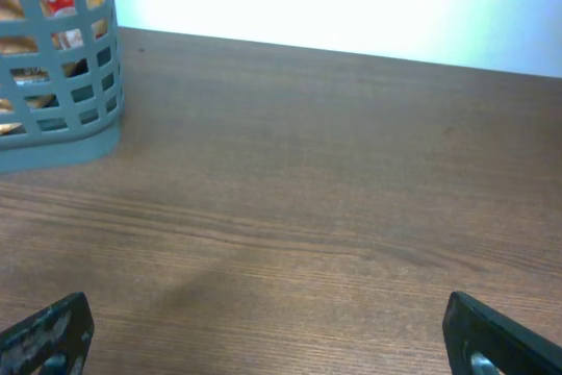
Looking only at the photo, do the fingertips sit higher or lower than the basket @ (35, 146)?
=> The fingertips are lower in the photo.
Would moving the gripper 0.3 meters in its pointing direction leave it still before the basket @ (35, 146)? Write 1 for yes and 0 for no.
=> 0
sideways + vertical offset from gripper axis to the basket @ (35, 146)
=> It's 8.3 inches left and 0.8 inches down in the gripper's frame.
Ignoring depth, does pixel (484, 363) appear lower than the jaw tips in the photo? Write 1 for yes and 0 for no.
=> 1.
